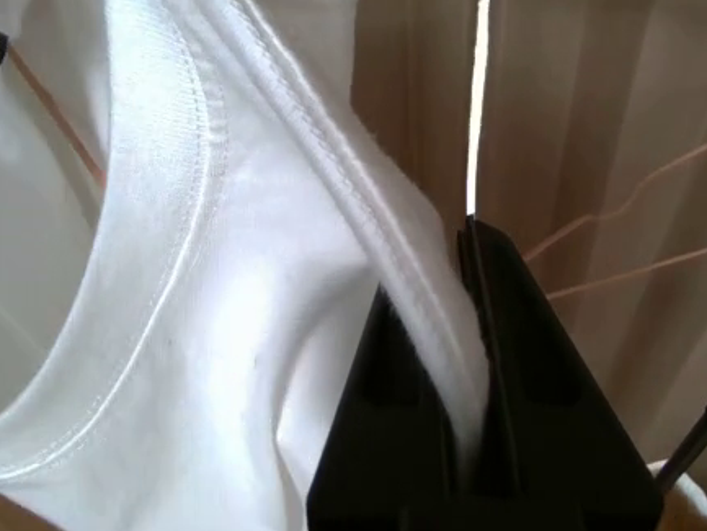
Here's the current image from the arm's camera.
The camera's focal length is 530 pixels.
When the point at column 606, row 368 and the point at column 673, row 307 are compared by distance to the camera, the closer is the point at column 673, row 307.
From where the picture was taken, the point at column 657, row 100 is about 0.60m away.
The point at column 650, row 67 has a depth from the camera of 0.57m.
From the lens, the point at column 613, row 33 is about 0.57m away.
